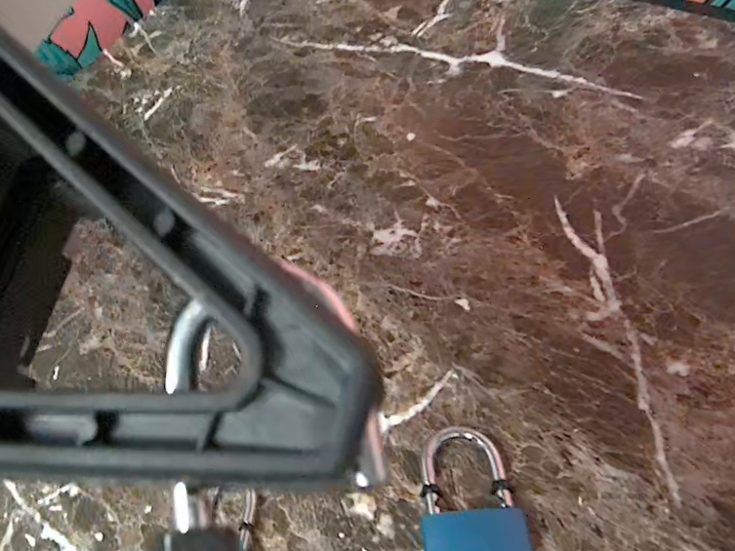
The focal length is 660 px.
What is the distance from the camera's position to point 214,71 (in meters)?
0.571

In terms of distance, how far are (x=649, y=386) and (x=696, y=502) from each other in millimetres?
52

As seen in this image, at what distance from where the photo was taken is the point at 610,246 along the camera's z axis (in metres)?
0.405

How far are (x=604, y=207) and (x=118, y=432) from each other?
0.383 m

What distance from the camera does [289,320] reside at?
0.079 m

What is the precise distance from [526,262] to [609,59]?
165mm

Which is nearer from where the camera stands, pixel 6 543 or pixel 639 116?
pixel 6 543

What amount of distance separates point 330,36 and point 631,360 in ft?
1.114

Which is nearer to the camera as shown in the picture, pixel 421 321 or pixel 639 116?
pixel 421 321

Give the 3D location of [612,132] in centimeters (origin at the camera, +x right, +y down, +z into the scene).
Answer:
(13.9, -8.2, 45.2)

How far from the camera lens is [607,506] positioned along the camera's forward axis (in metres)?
0.328

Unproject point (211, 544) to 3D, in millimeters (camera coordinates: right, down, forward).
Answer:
(-20, 32, 80)

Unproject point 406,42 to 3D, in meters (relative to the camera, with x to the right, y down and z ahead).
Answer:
(0.023, -0.172, 0.541)

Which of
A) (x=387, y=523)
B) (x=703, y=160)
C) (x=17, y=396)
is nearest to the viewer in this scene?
(x=17, y=396)

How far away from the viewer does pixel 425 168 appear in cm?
46.0

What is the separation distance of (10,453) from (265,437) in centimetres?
3.0

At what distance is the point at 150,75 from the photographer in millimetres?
585

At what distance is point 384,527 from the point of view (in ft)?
1.085

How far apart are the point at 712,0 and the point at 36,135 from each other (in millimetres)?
552

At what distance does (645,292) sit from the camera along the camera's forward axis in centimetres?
38.6

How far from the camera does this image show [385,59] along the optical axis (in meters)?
0.534

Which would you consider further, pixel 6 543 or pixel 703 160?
pixel 703 160

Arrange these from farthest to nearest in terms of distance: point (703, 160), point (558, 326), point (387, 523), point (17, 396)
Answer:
point (703, 160)
point (558, 326)
point (387, 523)
point (17, 396)
